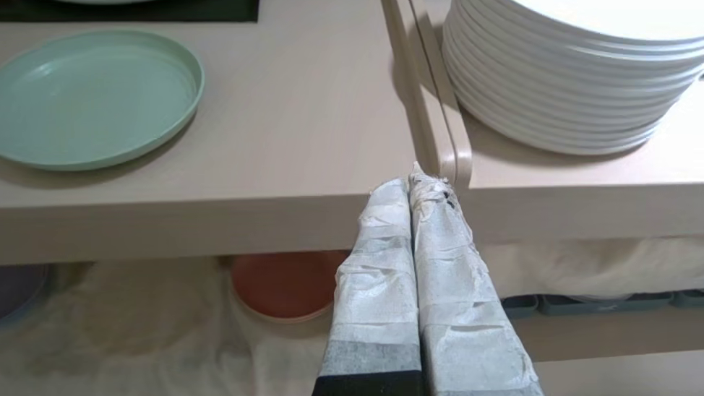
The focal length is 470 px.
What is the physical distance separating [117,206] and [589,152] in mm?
399

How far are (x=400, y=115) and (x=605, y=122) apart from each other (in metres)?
0.177

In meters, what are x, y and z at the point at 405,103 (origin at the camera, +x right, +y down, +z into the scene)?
(0.054, -0.091, 0.452)

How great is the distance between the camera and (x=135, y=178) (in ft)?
1.258

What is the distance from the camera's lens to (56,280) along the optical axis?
79.2cm

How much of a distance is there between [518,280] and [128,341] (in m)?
0.618

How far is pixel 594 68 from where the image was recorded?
33.9cm

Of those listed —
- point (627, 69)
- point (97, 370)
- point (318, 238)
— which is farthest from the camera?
point (97, 370)

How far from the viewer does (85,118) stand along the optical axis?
423mm

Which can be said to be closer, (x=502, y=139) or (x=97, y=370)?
(x=502, y=139)

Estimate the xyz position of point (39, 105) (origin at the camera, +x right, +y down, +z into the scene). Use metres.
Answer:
(-0.280, -0.083, 0.429)

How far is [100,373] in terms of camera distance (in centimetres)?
70.9

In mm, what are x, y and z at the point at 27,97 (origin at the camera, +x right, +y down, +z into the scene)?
(-295, -91, 435)

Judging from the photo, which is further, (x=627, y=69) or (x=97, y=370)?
(x=97, y=370)

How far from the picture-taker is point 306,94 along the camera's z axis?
45.5 centimetres

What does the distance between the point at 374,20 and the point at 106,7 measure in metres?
0.301

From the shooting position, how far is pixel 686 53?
0.334 m

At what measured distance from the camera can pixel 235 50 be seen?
0.494 meters

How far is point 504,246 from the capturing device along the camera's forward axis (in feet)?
2.097

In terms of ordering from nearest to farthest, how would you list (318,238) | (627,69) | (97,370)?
(627,69) → (318,238) → (97,370)

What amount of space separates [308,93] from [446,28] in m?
0.145

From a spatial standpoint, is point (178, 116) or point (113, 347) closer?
point (178, 116)

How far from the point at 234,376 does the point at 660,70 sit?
2.240 feet
